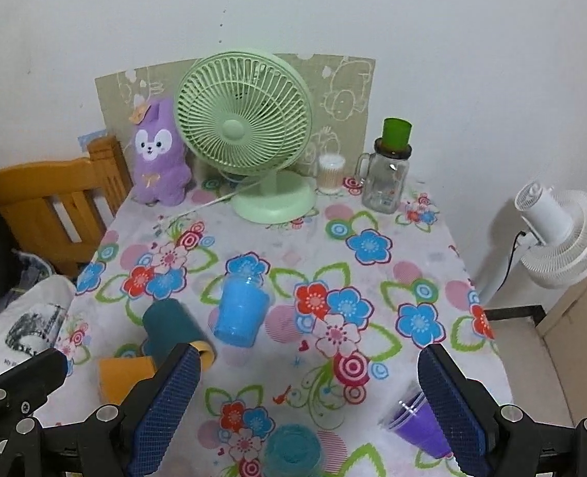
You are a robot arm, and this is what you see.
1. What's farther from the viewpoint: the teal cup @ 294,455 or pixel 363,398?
Pixel 363,398
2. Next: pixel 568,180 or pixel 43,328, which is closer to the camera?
Pixel 43,328
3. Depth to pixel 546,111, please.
Around 566 mm
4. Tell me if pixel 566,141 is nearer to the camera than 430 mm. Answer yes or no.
No
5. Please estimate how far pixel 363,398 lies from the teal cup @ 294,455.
Around 144 mm
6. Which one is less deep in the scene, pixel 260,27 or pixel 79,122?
Pixel 260,27
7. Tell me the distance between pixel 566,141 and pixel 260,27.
Around 837 mm
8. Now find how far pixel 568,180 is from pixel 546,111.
Around 285 mm
